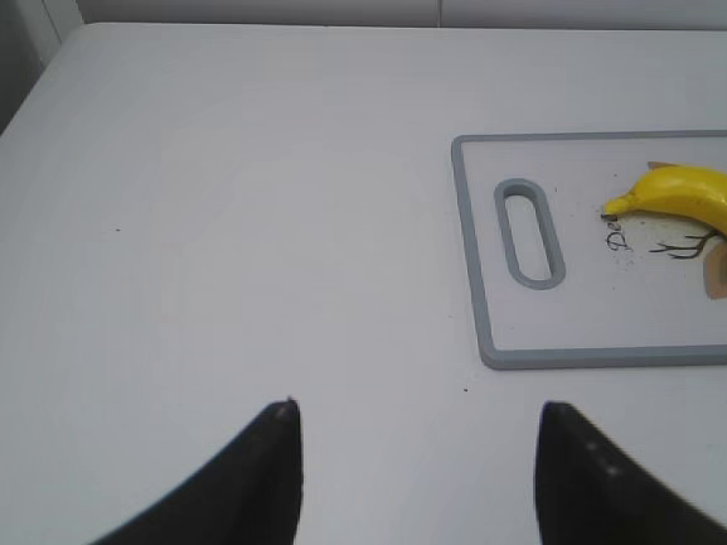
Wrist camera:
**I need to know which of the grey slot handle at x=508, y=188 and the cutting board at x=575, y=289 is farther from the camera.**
The grey slot handle

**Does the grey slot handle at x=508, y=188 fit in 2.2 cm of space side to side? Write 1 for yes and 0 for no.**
0

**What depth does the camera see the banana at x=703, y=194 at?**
~44.8 cm

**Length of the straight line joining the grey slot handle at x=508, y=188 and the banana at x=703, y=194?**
~14.0 cm

